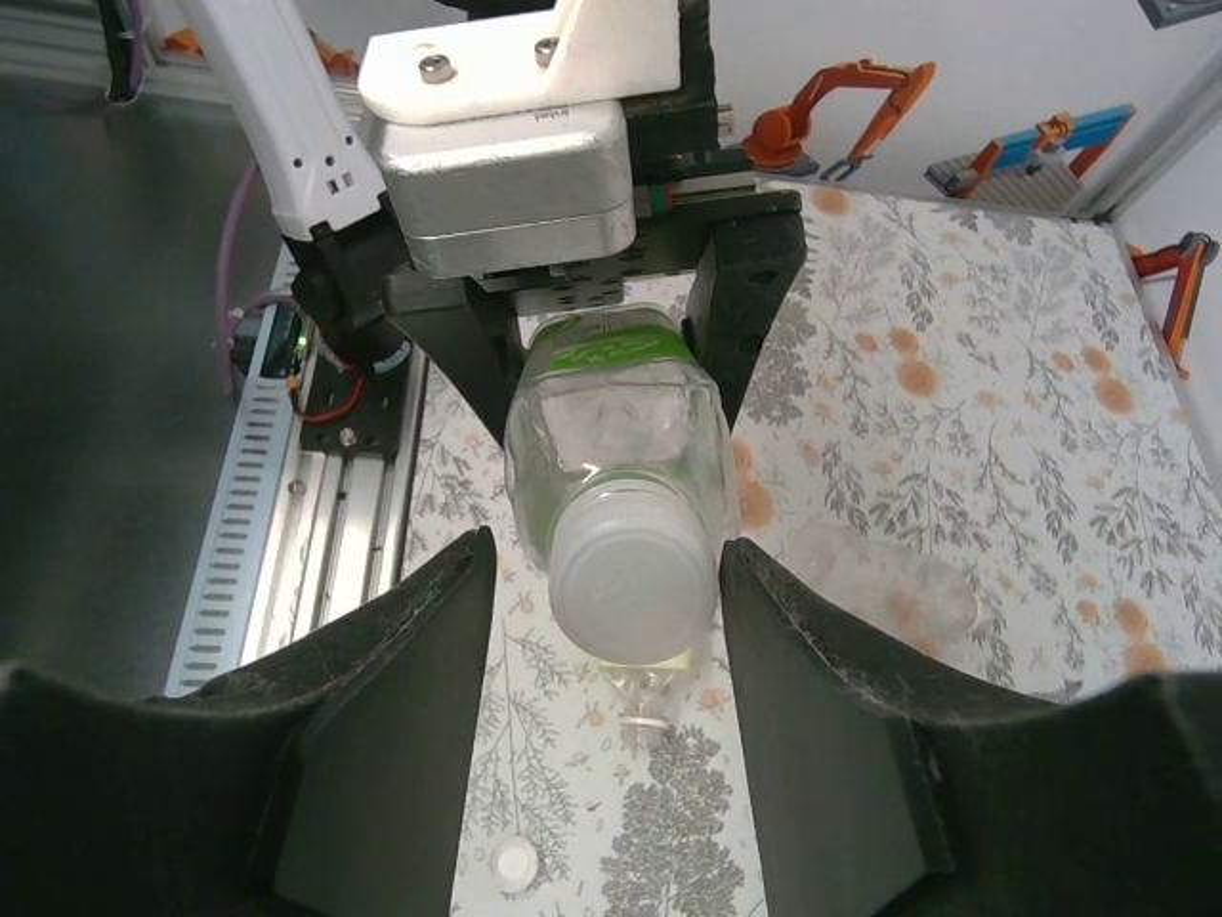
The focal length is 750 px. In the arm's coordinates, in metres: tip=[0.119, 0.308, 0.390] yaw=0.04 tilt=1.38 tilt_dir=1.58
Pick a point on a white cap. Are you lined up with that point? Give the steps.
White cap: pixel (631, 564)
Going straight down, the gripper lands at: (605, 552)
Error right in the image ≈ 0.003 m
Error up in the image ≈ -0.006 m
Image right, in the arm's axes = (cos(yaw), sin(yaw)) = (cos(0.04), sin(0.04)) = (0.999, 0.040)
Image up, in the arm's axes = (-sin(yaw), cos(yaw)) = (-0.040, 0.999)
Move = error right × image right + error up × image up = 0.003 × (0.999, 0.040) + (-0.006) × (-0.040, 0.999) = (0.003, -0.006) m
Target = tip + move = (0.119, 0.308) + (0.003, -0.006) = (0.122, 0.302) m
Length of the move = √(0.003² + (-0.006)²) = 0.007 m
Lined up (within 0.02 m)? 0.007 < 0.02, so yes
